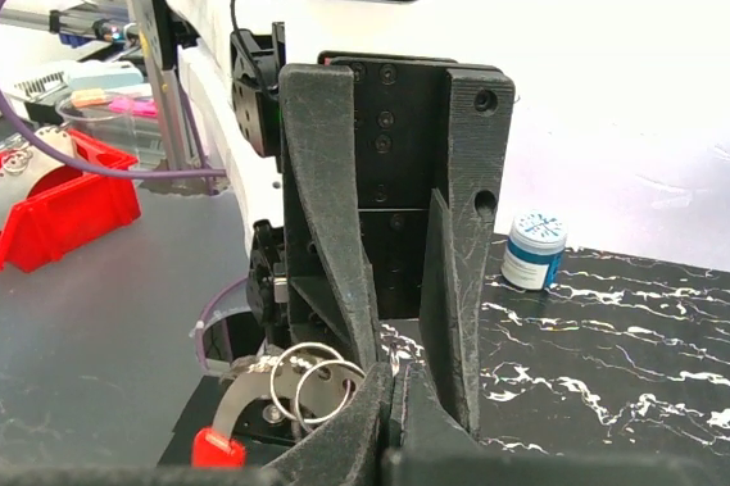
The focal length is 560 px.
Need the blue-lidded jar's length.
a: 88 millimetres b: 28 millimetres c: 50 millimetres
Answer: a: 88 millimetres
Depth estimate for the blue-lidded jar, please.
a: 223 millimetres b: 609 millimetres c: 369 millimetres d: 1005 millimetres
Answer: b: 609 millimetres
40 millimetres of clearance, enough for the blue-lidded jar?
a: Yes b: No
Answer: b: No
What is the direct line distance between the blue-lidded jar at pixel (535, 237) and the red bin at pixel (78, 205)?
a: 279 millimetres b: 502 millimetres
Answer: b: 502 millimetres
